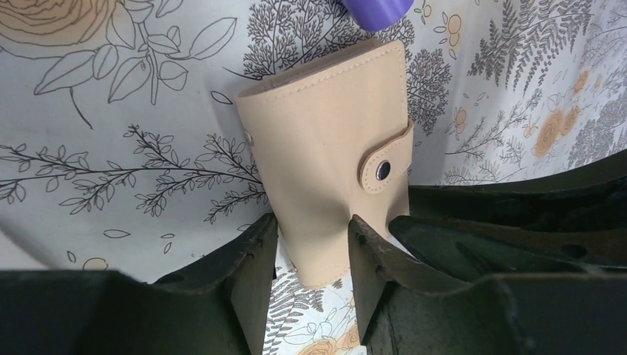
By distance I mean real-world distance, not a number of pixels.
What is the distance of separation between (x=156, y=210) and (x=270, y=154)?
0.157 ft

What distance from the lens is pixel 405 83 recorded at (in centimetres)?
14.3

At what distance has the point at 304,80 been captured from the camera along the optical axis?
111 millimetres

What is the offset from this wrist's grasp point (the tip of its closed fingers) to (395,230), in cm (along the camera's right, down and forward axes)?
(4.5, 0.8, 2.0)

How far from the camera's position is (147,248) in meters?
0.12

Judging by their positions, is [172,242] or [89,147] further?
[172,242]

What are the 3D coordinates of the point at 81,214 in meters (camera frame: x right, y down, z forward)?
(-0.078, 0.011, 0.105)

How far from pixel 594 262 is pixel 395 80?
4.28 inches

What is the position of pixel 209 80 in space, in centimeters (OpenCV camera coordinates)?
(-3.7, -3.6, 11.2)

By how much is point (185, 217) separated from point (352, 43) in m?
0.10

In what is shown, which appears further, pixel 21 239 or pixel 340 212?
pixel 340 212

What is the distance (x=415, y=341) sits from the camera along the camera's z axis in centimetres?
5.7

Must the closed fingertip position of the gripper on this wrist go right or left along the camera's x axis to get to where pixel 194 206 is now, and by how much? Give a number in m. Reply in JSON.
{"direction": "left", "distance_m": 0.046}

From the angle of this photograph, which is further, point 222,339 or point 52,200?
point 52,200

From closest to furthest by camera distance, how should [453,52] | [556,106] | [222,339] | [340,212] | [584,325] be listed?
[584,325], [222,339], [340,212], [453,52], [556,106]

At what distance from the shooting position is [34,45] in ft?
0.28

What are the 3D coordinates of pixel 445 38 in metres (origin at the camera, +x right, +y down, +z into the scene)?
(0.071, -0.077, 0.171)

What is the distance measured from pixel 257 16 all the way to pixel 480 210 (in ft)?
0.50

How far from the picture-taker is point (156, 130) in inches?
4.28

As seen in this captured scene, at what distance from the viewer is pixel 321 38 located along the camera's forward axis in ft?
0.43

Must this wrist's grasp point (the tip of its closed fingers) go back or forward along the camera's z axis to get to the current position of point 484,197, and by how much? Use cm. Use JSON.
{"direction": "forward", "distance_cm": 2.5}

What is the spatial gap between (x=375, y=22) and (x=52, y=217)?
13.0cm

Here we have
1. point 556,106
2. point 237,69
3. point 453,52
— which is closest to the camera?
point 237,69

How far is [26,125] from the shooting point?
0.09 m

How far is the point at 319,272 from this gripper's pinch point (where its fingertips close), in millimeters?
27

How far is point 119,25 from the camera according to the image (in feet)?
0.30

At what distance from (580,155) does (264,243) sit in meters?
0.42
